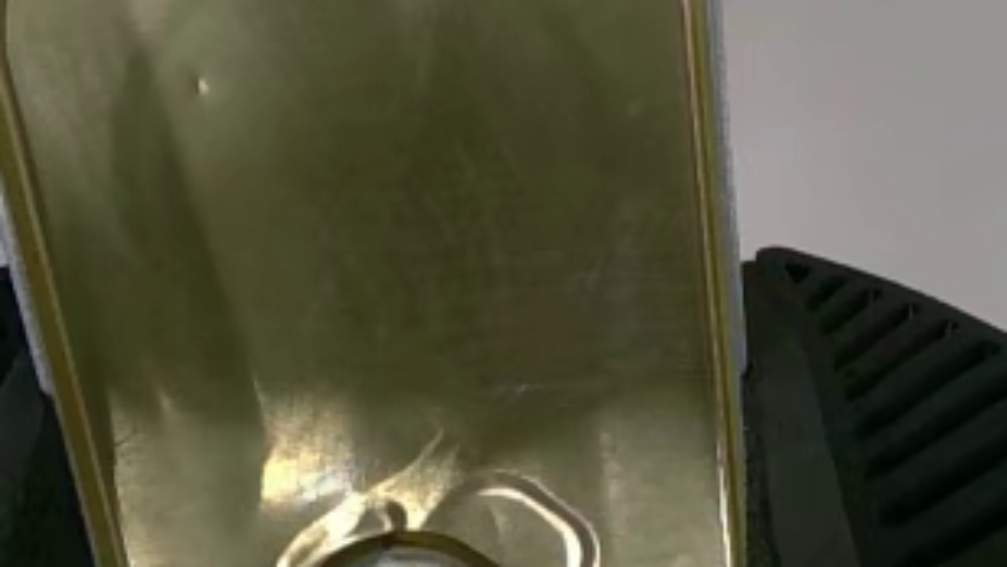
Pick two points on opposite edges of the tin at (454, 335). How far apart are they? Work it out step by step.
True size ≈ 5.4 cm
Edge pixels: (44, 383), (734, 303)
Size in pixels = √((734 − 44)² + (383 − 303)²) = 695 px
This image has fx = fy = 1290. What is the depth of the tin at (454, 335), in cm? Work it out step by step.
Depth = focal length × true size ÷ size in pixels = 1290 × 5.4 ÷ 695 = 10.0 cm
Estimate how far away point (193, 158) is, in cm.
9.7
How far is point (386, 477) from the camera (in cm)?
10.2
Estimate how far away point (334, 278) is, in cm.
10.0
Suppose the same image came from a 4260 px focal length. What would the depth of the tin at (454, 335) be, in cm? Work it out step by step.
Depth = focal length × true size ÷ size in pixels = 4260 × 5.4 ÷ 695 = 33.1 cm
